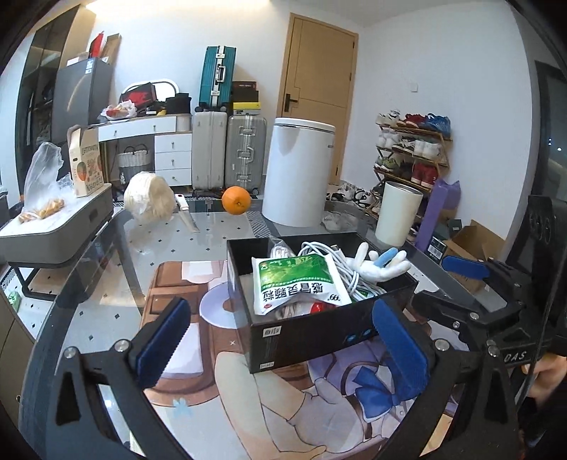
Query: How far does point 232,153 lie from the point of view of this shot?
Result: approx. 1.796 meters
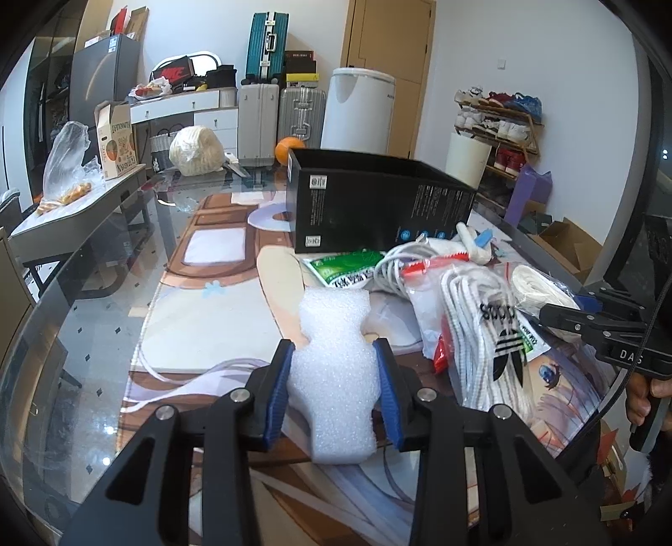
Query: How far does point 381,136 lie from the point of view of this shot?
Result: approx. 0.456 meters
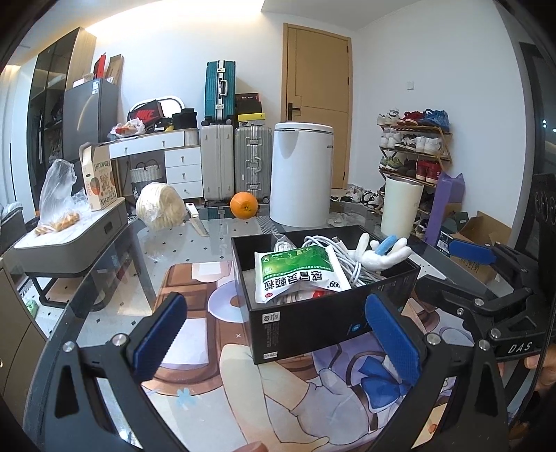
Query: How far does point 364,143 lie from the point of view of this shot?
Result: approx. 2.262 meters
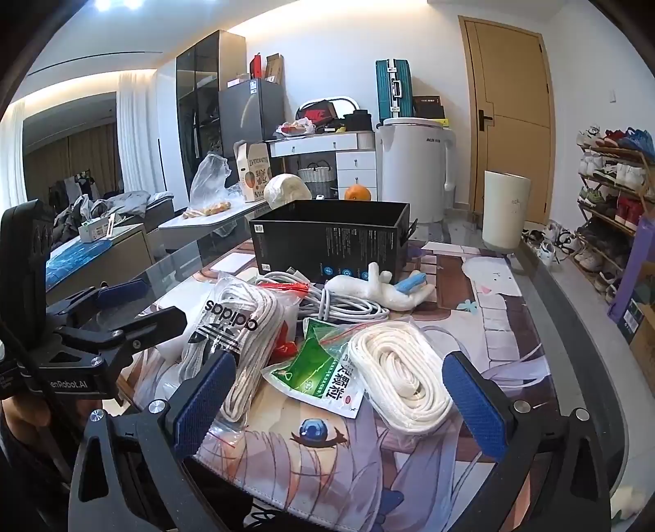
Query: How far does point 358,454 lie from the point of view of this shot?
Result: approx. 0.120 meters
